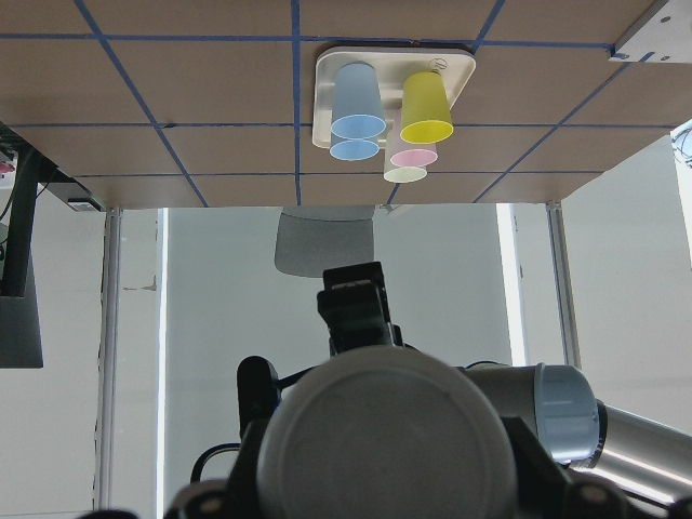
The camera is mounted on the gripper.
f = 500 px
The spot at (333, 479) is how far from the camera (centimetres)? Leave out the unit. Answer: 12.2
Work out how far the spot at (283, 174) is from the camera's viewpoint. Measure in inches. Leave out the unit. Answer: 42.9
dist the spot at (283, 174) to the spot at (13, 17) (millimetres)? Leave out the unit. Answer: 586
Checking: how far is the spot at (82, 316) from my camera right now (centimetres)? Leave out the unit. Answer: 222.0
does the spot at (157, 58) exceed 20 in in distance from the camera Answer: yes
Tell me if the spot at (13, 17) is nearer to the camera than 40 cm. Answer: no
